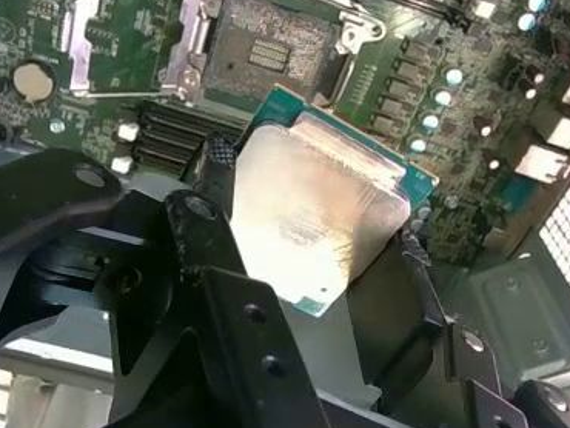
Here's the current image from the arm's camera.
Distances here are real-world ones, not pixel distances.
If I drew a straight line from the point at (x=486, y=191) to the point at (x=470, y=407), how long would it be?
28.6 centimeters
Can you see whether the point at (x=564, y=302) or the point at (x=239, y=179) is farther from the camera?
The point at (x=564, y=302)
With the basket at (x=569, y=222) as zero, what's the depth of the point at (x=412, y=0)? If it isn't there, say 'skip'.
skip
